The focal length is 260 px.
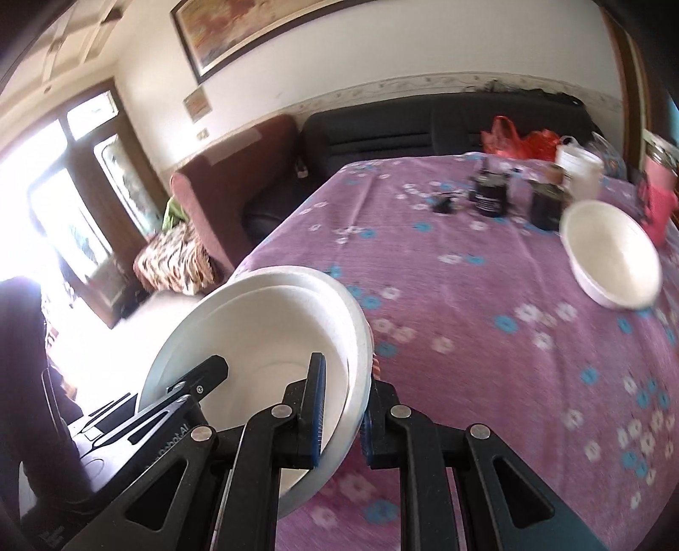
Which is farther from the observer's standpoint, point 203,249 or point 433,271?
point 203,249

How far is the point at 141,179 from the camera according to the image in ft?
7.31

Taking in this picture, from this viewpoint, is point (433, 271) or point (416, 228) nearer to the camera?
point (433, 271)

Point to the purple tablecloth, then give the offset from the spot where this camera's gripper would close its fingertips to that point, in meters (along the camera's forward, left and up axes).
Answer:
[488,318], offset (0.096, -0.150, 0.011)

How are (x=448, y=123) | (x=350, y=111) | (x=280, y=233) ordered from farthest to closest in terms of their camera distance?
(x=350, y=111), (x=448, y=123), (x=280, y=233)

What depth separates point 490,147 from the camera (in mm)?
825

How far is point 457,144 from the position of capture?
41.52 inches

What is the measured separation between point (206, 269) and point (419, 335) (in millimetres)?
1494

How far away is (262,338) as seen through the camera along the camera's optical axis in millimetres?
171

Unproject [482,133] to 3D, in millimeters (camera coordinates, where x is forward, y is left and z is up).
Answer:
(838, -635, 685)

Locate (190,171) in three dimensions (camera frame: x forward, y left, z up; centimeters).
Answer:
(100.6, 68.8, 57.7)

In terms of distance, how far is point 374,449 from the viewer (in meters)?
0.07

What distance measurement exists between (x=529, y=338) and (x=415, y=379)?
0.12 metres

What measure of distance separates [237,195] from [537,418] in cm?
147.1

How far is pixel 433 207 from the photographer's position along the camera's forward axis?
0.39 meters

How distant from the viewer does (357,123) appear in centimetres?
126.6

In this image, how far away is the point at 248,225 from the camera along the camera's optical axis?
53.05 inches

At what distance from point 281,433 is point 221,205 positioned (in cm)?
136.6
